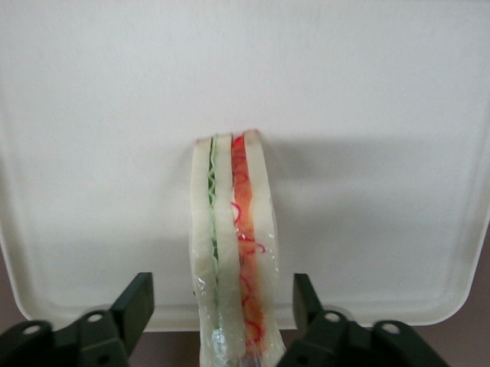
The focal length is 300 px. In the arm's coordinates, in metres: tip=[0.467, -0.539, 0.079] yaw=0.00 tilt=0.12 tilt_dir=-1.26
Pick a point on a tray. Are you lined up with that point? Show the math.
Tray: pixel (367, 115)
Going straight down, the gripper lands at: (225, 282)
Gap right in the picture ≈ 0.102 m
Gap up in the picture ≈ 0.087 m
Picture right, in the arm's axes = (cos(yaw), sin(yaw)) = (cos(0.00), sin(0.00)) = (1.000, 0.000)
Picture up, in the arm's axes = (-sin(yaw), cos(yaw)) = (0.000, 1.000)
Move = gap right * picture right + gap up * picture up = 0.102 * (1.000, 0.000) + 0.087 * (0.000, 1.000) = (0.102, 0.087) m
New position = tip + move = (0.467, -0.539) + (0.102, 0.087) = (0.569, -0.452) m
Length of the move = sqrt(0.102^2 + 0.087^2) = 0.134 m
Lined up (within 0.02 m)? 0.134 >= 0.02, so no
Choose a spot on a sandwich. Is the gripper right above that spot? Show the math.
Sandwich: pixel (233, 245)
Going straight down, the gripper lands at: (225, 282)
Gap right in the picture ≈ 0.005 m
Gap up in the picture ≈ 0.025 m
Picture right, in the arm's axes = (cos(yaw), sin(yaw)) = (cos(0.00), sin(0.00)) = (1.000, 0.000)
Picture up, in the arm's axes = (-sin(yaw), cos(yaw)) = (0.000, 1.000)
Move = gap right * picture right + gap up * picture up = 0.005 * (1.000, 0.000) + 0.025 * (0.000, 1.000) = (0.005, 0.025) m
New position = tip + move = (0.467, -0.539) + (0.005, 0.025) = (0.472, -0.514) m
Length of the move = sqrt(0.005^2 + 0.025^2) = 0.025 m
Lined up (within 0.02 m)? 0.025 >= 0.02, so no
